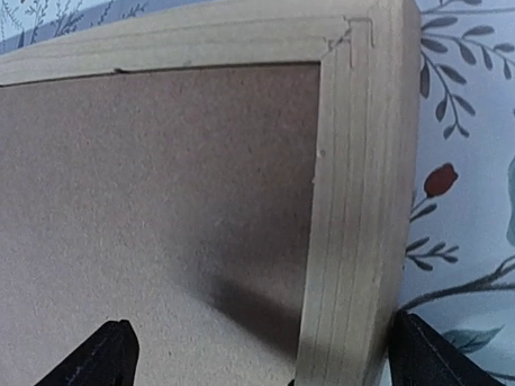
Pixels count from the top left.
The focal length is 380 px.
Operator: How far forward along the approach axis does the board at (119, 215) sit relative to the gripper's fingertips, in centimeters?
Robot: 5.0
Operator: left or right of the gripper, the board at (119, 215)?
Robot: left
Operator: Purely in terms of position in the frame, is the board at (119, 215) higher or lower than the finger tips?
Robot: higher
